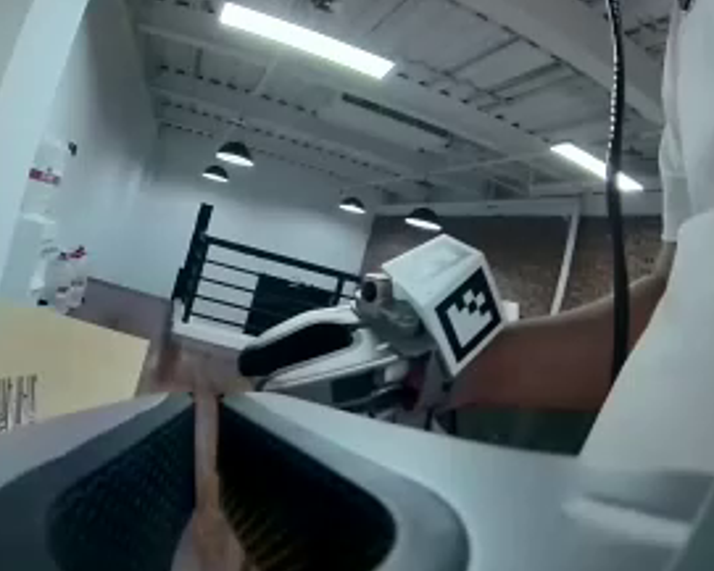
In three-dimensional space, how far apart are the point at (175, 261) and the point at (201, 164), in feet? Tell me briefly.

Straight-line distance, the point at (175, 261) to the point at (201, 164): 3.8 ft.

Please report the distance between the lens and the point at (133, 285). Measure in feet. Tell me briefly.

The estimated depth of the point at (133, 285) from the camera is 12.9 ft.

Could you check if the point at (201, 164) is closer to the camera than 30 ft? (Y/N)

Y.

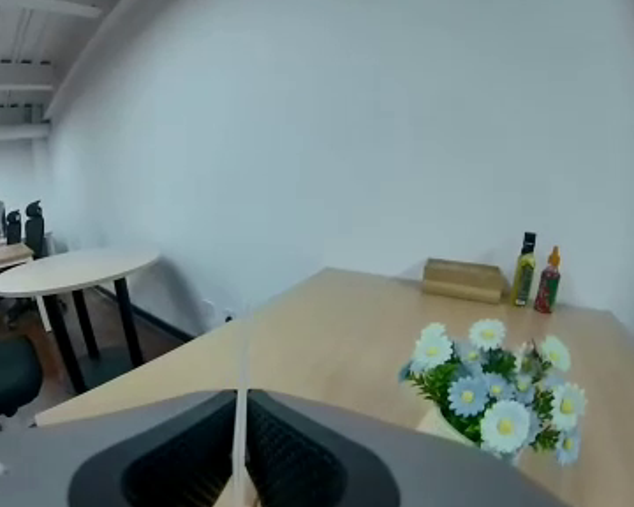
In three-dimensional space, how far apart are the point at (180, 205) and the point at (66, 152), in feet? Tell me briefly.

Straight-line distance, the point at (180, 205) to the point at (66, 152): 8.6 ft.

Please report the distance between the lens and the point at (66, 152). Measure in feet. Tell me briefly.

The estimated depth of the point at (66, 152) from the camera is 7.5 ft.

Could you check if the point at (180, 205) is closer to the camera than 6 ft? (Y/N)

Y.

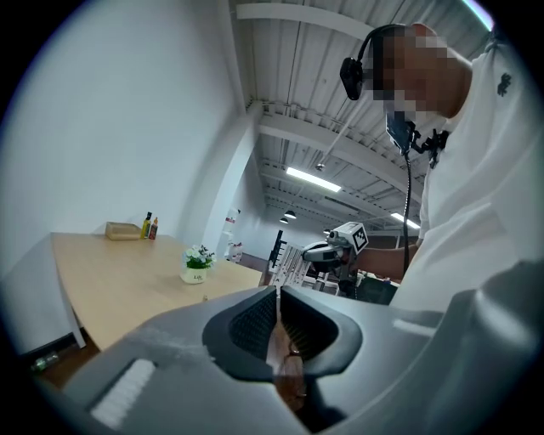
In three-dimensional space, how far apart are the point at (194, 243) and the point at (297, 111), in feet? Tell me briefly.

Straight-line distance, the point at (194, 243) to the point at (297, 111): 8.0 ft.

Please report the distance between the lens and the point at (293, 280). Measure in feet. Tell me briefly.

The estimated depth of the point at (293, 280) from the camera is 1.0 ft.

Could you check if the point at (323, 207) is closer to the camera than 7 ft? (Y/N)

N.

